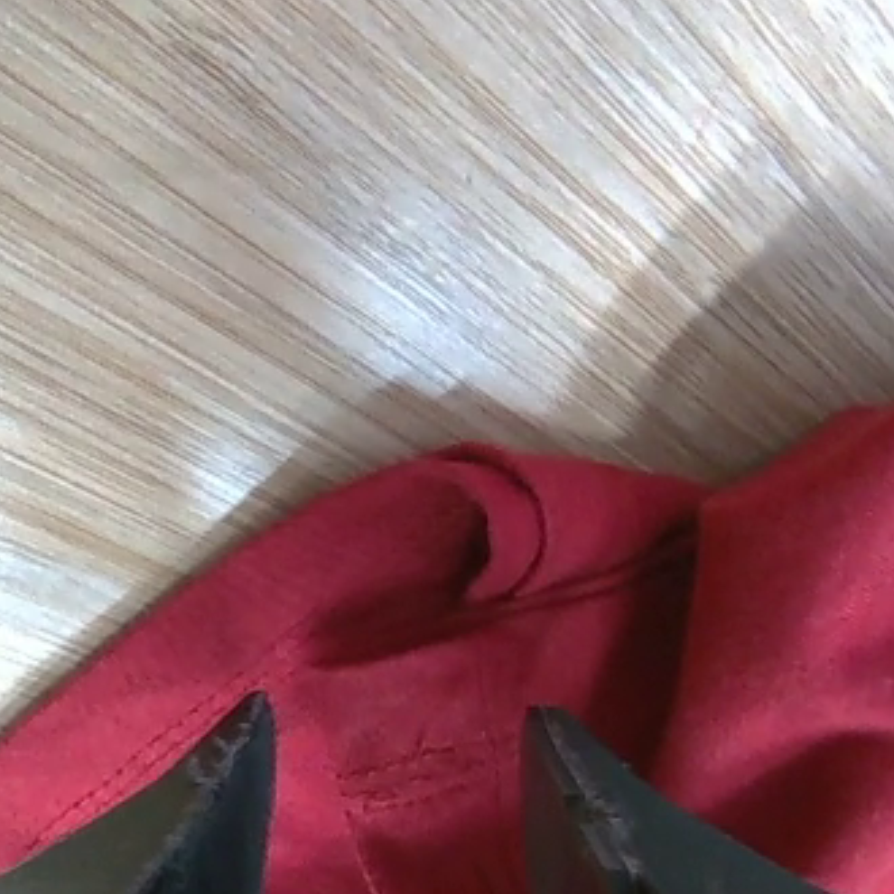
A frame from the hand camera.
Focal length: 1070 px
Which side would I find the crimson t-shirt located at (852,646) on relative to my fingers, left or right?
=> The answer is right.
